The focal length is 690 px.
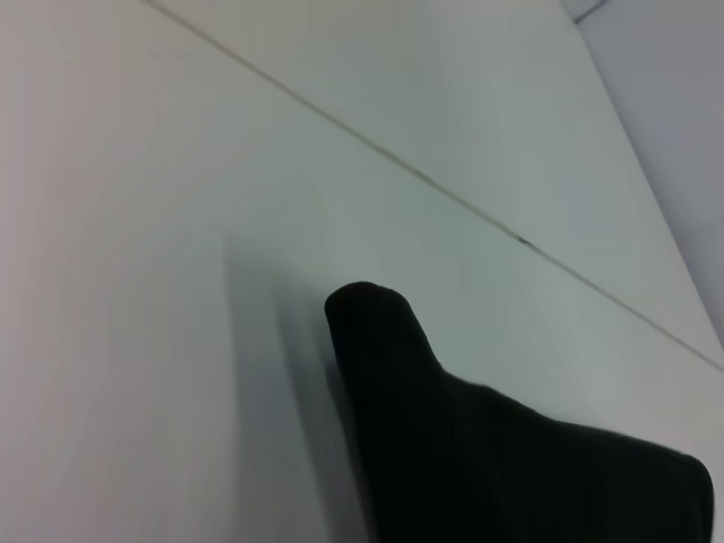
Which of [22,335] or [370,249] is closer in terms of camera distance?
[22,335]

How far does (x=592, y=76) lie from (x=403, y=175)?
62.5cm

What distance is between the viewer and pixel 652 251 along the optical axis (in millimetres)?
703

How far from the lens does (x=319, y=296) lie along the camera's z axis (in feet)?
0.848

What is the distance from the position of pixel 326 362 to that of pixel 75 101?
0.117 meters

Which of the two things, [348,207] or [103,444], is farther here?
[348,207]

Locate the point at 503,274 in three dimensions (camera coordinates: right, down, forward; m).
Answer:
(0.087, -0.001, 0.400)

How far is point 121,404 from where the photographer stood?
17.5cm

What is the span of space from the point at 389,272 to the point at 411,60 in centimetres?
19.3

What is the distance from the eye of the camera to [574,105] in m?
0.735

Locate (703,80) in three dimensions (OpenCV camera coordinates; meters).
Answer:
(0.420, -0.235, 0.838)

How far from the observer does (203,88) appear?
262mm

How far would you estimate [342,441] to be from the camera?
231 mm

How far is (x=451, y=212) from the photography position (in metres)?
0.384

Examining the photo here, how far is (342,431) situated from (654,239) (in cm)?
60.3

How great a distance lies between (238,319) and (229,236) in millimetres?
32

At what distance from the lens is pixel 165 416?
18.4cm

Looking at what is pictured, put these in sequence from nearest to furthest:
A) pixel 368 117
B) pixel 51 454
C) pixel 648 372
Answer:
1. pixel 51 454
2. pixel 368 117
3. pixel 648 372

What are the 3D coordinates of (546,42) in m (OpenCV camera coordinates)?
(0.214, -0.260, 0.772)

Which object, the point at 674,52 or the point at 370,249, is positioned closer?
the point at 370,249

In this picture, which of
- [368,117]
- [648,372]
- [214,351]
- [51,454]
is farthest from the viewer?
[648,372]

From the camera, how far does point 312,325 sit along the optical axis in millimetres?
247

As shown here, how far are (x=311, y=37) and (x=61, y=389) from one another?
24.1 cm
